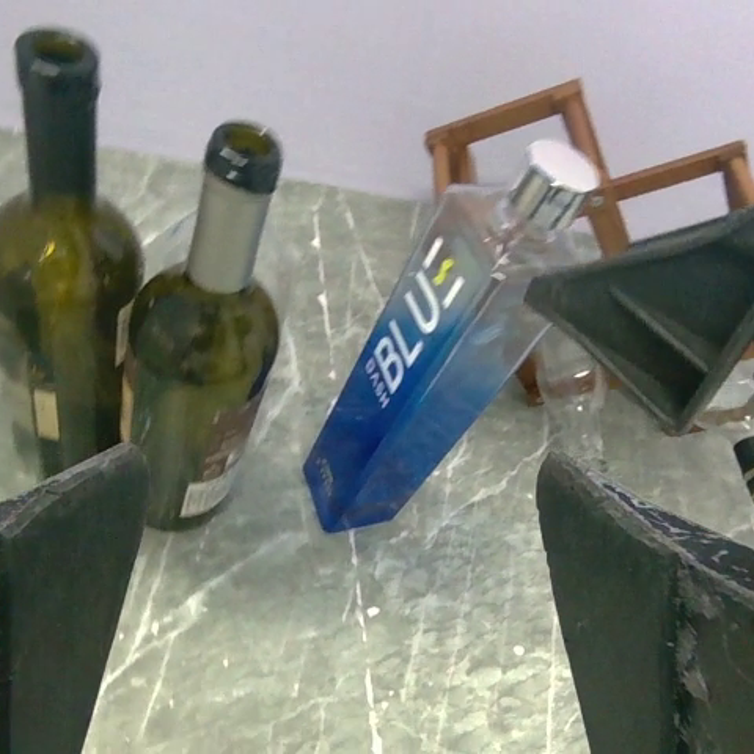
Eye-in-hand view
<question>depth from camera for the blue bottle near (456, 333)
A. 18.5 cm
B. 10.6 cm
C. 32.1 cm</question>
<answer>C. 32.1 cm</answer>
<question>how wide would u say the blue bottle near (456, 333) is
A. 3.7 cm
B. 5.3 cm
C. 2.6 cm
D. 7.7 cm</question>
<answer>D. 7.7 cm</answer>
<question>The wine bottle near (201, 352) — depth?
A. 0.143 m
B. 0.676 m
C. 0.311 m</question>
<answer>C. 0.311 m</answer>
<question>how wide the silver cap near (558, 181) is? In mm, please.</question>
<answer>28 mm.</answer>
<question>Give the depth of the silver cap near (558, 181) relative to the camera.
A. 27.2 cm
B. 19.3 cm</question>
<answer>A. 27.2 cm</answer>
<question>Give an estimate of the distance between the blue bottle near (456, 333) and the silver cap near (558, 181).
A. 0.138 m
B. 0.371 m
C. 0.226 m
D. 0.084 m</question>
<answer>D. 0.084 m</answer>
